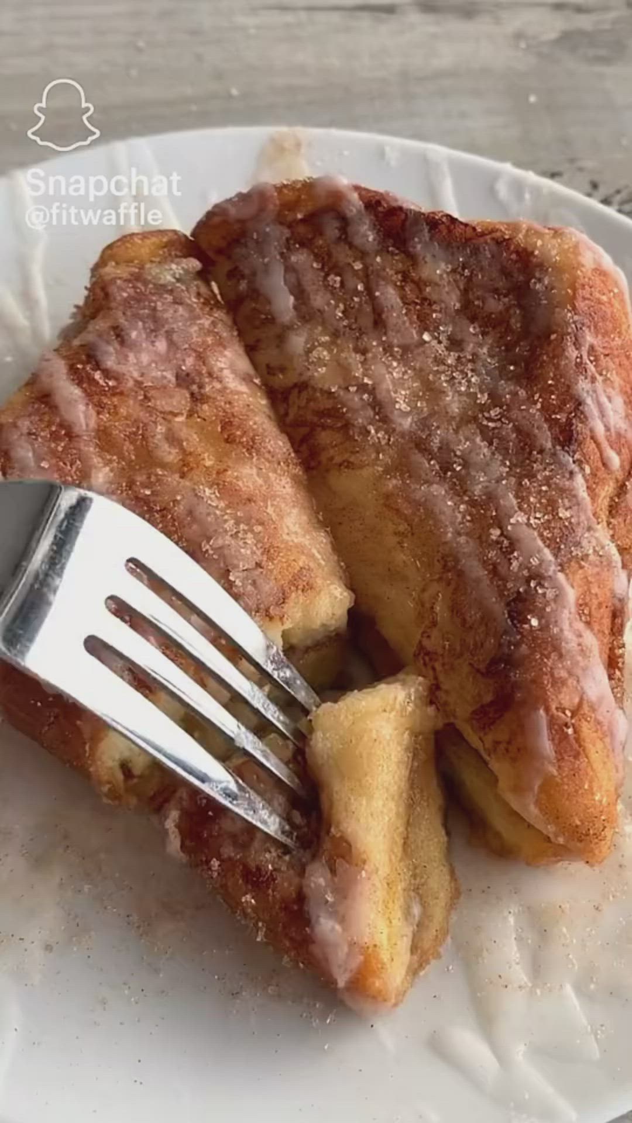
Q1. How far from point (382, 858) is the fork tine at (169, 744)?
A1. ~3.8 cm

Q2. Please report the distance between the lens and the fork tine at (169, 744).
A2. ~28.3 cm

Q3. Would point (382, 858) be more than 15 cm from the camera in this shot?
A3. yes

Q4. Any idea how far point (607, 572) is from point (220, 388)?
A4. ~7.3 cm

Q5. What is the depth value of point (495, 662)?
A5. ~29.4 cm

